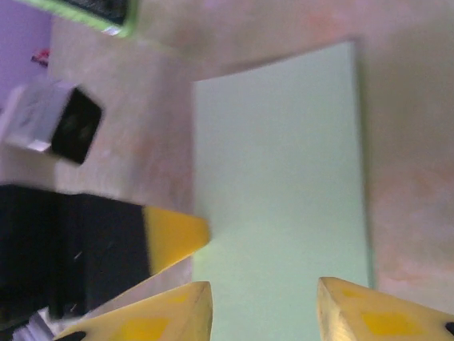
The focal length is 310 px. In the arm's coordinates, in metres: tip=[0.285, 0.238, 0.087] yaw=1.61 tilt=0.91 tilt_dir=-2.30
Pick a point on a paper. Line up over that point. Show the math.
Paper: pixel (280, 179)
Where the gripper would land: (373, 262)
Gap right in the image ≈ -0.053 m
Gap up in the image ≈ 0.045 m
Image right, in the arm's axes = (cos(yaw), sin(yaw)) = (cos(1.61), sin(1.61)) = (-0.039, 0.999)
Image up, in the arm's axes = (-sin(yaw), cos(yaw)) = (-0.999, -0.039)
Move = gap right × image right + gap up × image up = -0.053 × (-0.039, 0.999) + 0.045 × (-0.999, -0.039) = (-0.043, -0.055) m
Target = tip + move = (0.285, 0.238) + (-0.043, -0.055) = (0.242, 0.183) m
Distance to move = √((-0.043)² + (-0.055)²) = 0.070 m
Lined up before moving (within 0.02 m)? 0.070 ≥ 0.02, so no
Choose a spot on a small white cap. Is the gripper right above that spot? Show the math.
Small white cap: pixel (52, 119)
Where the gripper would land: (373, 262)
Gap right in the image ≈ -0.125 m
Gap up in the image ≈ 0.078 m
Image right, in the arm's axes = (cos(yaw), sin(yaw)) = (cos(1.61), sin(1.61)) = (-0.039, 0.999)
Image up, in the arm's axes = (-sin(yaw), cos(yaw)) = (-0.999, -0.039)
Move = gap right × image right + gap up × image up = -0.125 × (-0.039, 0.999) + 0.078 × (-0.999, -0.039) = (-0.073, -0.128) m
Target = tip + move = (0.285, 0.238) + (-0.073, -0.128) = (0.212, 0.110) m
Distance to move = √((-0.073)² + (-0.128)²) = 0.147 m
Lined up (within 0.02 m)? 0.147 ≥ 0.02, so no
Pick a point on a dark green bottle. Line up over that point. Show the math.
Dark green bottle: pixel (79, 3)
Where the gripper would land: (373, 262)
Gap right in the image ≈ -0.237 m
Gap up in the image ≈ 0.227 m
Image right, in the arm's axes = (cos(yaw), sin(yaw)) = (cos(1.61), sin(1.61)) = (-0.039, 0.999)
Image up, in the arm's axes = (-sin(yaw), cos(yaw)) = (-0.999, -0.039)
Move = gap right × image right + gap up × image up = -0.237 × (-0.039, 0.999) + 0.227 × (-0.999, -0.039) = (-0.218, -0.246) m
Target = tip + move = (0.285, 0.238) + (-0.218, -0.246) = (0.067, -0.008) m
Distance to move = √((-0.218)² + (-0.246)²) = 0.329 m
Lined up before moving (within 0.02 m)? 0.329 ≥ 0.02, so no
